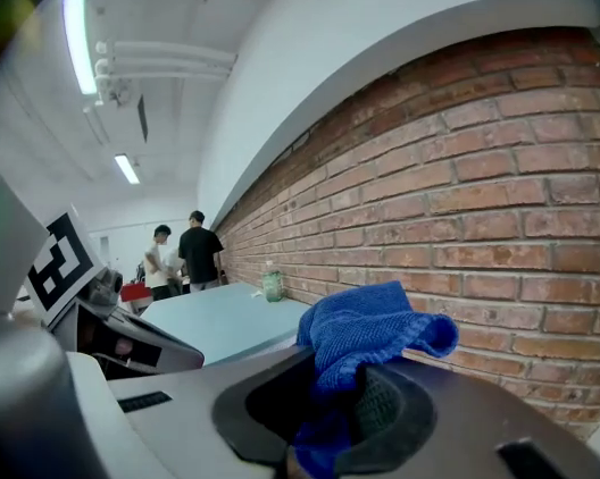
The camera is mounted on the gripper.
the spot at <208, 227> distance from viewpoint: 92.3in
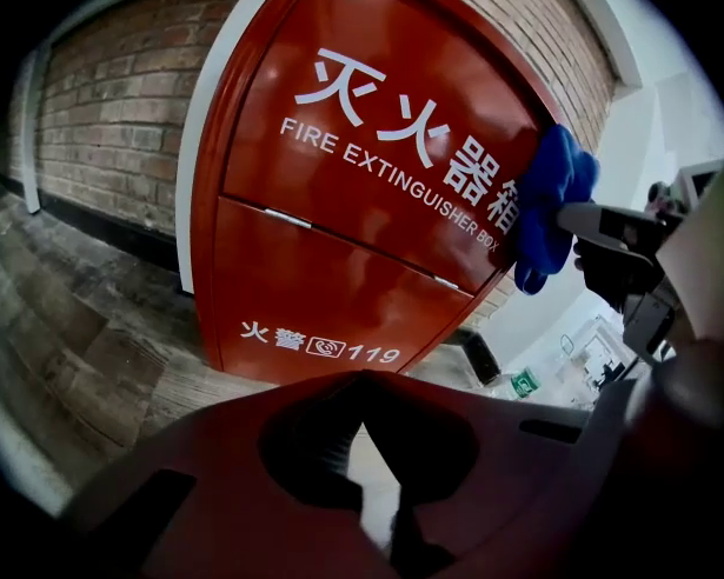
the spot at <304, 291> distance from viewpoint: 6.6in
